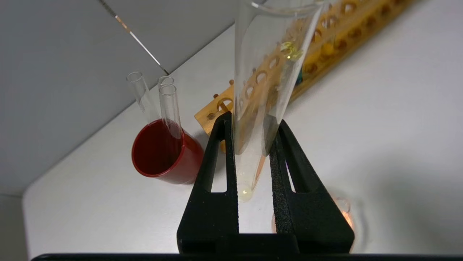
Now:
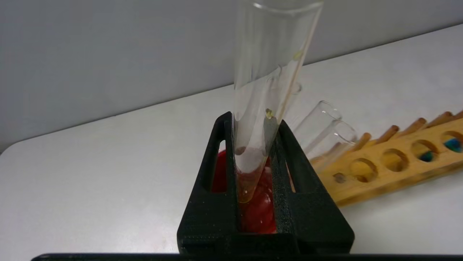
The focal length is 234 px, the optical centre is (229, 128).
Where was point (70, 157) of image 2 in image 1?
[69, 177]
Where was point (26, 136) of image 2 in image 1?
[36, 176]
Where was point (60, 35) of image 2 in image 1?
[19, 98]
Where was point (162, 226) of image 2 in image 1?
[139, 195]
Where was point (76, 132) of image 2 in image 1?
[67, 159]
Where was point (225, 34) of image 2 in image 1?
[129, 50]
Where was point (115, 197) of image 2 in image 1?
[105, 190]
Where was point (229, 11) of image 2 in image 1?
[121, 35]
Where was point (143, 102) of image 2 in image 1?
[102, 120]
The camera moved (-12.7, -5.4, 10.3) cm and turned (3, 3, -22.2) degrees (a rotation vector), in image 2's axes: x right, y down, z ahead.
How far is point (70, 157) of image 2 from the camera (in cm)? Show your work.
In image 1: (69, 177)
Lens distortion: small
Corrected for the turn = (69, 177) rotated by (-3, -3, 22.2) degrees = (40, 122)
Shift in y = 122 - 157 = -35 px
Pixels from centre = 122 - 128 = -6 px
Depth = (focal length × move down - pixels from centre × move ahead) / shift = (234 × (-5.4) - (-6) × 10.3) / (-35) = (-1263.6 - (-61.8)) / (-35) = -1201.8 / (-35) = 34.3 cm
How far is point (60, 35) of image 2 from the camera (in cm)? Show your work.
In image 1: (19, 98)
Lens distortion: small
Corrected for the turn = (19, 98) rotated by (-3, -3, 22.2) degrees = (25, 27)
Shift in x = 25 - 60 = -35 px
Pixels from centre = 25 - 229 = -204 px
Depth = (focal length × move right - pixels from centre × move ahead) / shift = (234 × (-12.7) - (-204) × 10.3) / (-35) = (-2971.8 - (-2101.2)) / (-35) = -870.6 / (-35) = 24.9 cm
